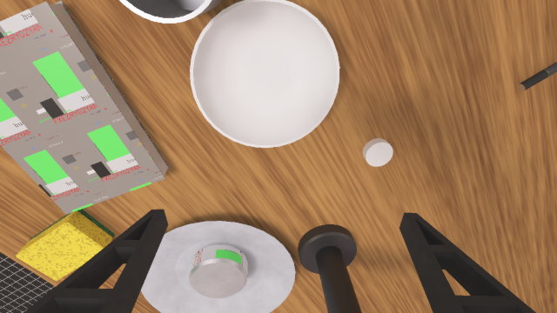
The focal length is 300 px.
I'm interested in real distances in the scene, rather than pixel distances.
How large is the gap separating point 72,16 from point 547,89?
548mm

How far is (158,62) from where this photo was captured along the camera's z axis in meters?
0.316

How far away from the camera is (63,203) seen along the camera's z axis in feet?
1.184

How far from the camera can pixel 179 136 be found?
359 millimetres

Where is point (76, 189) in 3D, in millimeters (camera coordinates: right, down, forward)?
(-242, 40, 354)

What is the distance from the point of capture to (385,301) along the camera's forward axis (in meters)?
0.554

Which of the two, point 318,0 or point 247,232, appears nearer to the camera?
point 318,0

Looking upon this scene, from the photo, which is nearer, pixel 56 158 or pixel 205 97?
pixel 205 97

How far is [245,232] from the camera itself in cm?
42.1

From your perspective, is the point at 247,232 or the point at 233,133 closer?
the point at 233,133

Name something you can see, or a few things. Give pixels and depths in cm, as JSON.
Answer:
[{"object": "book", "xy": [69, 113], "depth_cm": 30.9}, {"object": "cap", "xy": [378, 152], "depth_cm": 38.0}, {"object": "battery", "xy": [539, 76], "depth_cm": 35.2}, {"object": "can", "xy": [218, 271], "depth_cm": 42.1}, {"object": "plate", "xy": [192, 238], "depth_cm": 42.7}, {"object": "sponge", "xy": [65, 244], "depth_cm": 38.2}]

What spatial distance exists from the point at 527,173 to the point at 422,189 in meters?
0.158

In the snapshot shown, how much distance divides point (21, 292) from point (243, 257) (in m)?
1.995

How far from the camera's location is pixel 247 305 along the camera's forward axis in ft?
1.660

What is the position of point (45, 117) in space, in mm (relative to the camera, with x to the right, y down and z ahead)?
(-243, -40, 309)

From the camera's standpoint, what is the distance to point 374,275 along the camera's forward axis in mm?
515

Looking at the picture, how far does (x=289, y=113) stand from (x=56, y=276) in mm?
390

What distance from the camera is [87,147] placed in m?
0.329
